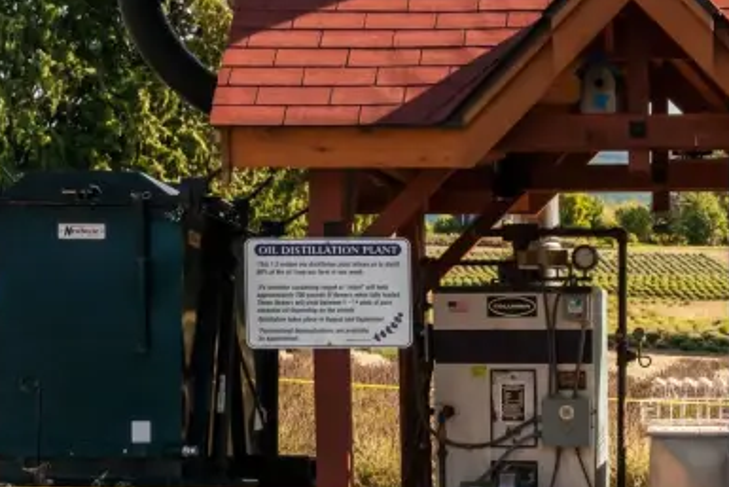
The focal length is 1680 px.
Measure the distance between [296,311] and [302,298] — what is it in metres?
0.08

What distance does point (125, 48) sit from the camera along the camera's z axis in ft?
107

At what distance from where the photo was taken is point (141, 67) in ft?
107

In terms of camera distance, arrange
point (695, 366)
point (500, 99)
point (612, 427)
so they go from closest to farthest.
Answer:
point (500, 99) → point (612, 427) → point (695, 366)

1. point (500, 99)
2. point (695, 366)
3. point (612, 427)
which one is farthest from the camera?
point (695, 366)

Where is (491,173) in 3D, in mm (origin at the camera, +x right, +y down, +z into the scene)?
(903, -498, 11937)

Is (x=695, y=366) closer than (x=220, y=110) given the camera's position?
No

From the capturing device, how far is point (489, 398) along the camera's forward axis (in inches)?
442

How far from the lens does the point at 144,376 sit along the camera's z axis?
11.0m

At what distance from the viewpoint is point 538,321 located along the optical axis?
11.1 meters

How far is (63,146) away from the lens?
3176 centimetres

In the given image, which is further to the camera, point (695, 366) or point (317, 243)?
point (695, 366)

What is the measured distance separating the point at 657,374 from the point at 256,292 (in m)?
17.5

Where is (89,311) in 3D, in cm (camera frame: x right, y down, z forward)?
(-176, 43, 1101)

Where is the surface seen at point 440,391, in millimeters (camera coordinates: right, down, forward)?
(509, 985, 11301)

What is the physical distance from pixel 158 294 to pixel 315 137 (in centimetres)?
169

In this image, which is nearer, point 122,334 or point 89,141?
point 122,334

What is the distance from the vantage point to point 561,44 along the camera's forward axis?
377 inches

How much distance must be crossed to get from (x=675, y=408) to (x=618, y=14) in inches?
376

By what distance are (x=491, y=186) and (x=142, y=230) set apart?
8.42ft

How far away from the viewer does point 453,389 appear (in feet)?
36.9

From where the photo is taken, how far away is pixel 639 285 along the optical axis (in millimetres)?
49662

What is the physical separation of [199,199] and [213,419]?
1.55 meters
